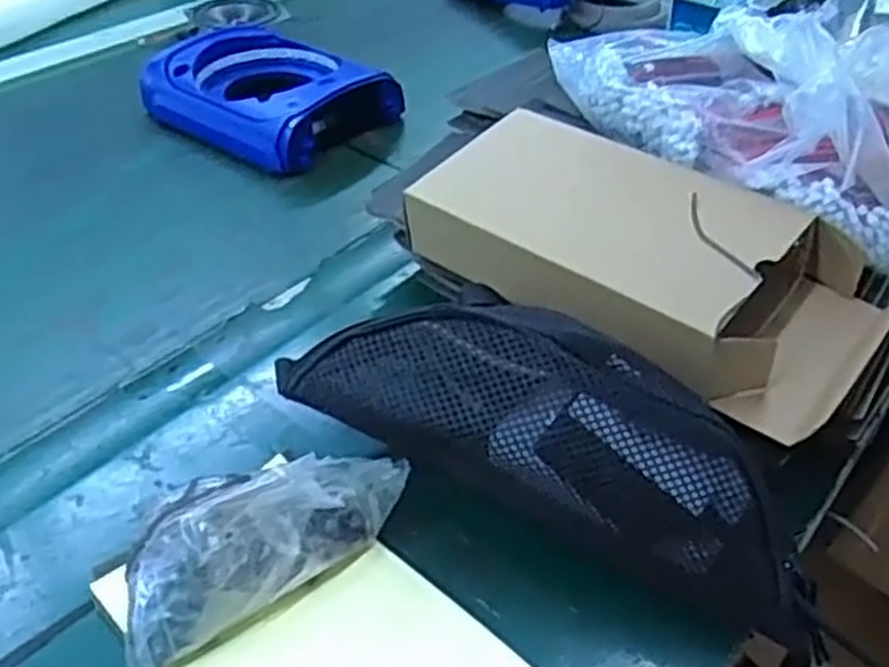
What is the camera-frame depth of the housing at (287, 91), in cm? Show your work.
Edge pixels: (165, 49), (382, 127)
True size parallel to the image plane ≈ 23.3 cm
Apparent size = sqrt((382 - 165)^2 + (127 - 49)^2) = 231 px
Focal length ≈ 860 px
Distance = focal length * true size / apparent size = 860 * 23.3 / 231 = 86.7 cm
